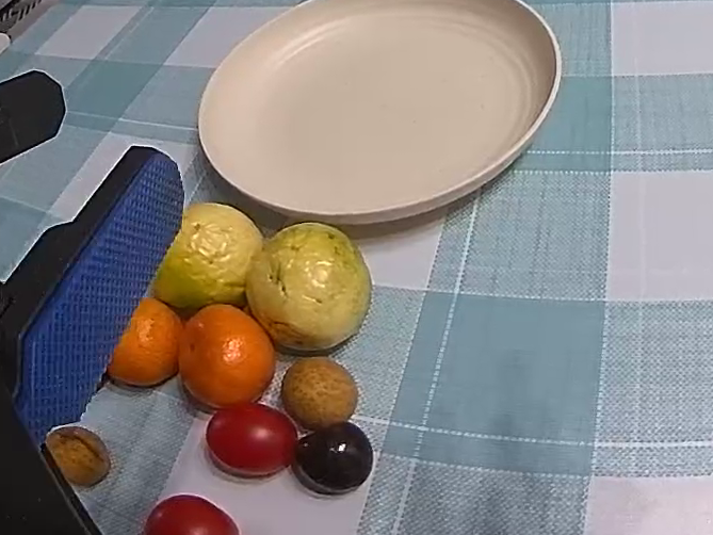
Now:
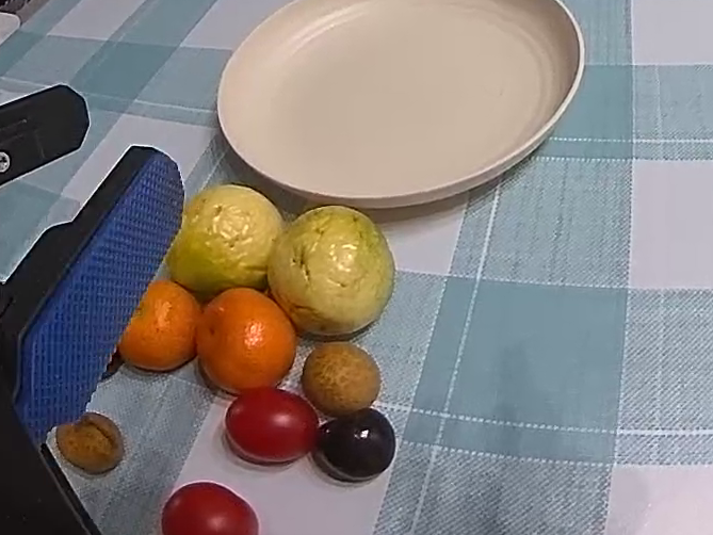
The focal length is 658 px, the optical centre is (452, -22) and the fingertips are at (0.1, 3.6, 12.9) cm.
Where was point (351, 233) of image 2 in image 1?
[327, 250]
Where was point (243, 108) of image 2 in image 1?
[224, 126]
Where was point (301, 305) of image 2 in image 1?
[278, 321]
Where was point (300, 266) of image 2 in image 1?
[276, 283]
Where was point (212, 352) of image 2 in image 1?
[193, 368]
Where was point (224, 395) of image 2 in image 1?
[205, 410]
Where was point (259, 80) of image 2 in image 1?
[240, 98]
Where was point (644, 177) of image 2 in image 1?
[623, 189]
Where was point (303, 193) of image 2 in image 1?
[282, 210]
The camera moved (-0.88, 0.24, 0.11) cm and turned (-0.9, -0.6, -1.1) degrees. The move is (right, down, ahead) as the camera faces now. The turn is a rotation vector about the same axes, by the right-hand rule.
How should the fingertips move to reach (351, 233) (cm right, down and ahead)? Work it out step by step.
In image 1: (327, 250)
Lens distortion: too large to triangulate
Depth ≈ 22.7 cm
Right of the camera ≈ -3.7 cm
Down from the camera ≈ 9.4 cm
From the fingertips = (right, down, depth) − fingertips = (-3.7, 9.4, 22.7) − (0.1, 3.6, 12.9) = (-3.8, 5.8, 9.8) cm
Between the fingers? no
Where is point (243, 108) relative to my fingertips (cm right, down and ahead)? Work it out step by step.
In image 1: (224, 126)
Lens distortion: too large to triangulate
Depth ≈ 34.2 cm
Right of the camera ≈ -11.4 cm
Down from the camera ≈ 7.1 cm
From the fingertips = (right, down, depth) − fingertips = (-11.4, 7.1, 34.2) − (0.1, 3.6, 12.9) = (-11.5, 3.5, 21.3) cm
Between the fingers? no
